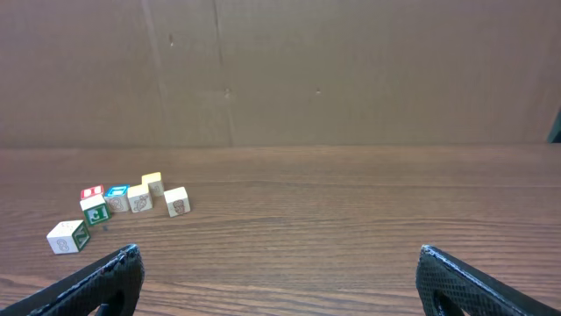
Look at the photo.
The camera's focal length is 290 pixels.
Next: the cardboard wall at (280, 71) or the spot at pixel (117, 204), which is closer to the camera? the spot at pixel (117, 204)
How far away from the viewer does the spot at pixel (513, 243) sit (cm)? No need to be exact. approximately 34 cm
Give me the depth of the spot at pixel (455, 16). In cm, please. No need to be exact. approximately 50 cm
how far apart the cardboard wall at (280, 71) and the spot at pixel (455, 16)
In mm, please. approximately 325 mm
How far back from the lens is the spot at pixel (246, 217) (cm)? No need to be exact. approximately 41 cm
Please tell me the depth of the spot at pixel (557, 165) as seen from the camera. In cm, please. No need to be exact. approximately 50 cm
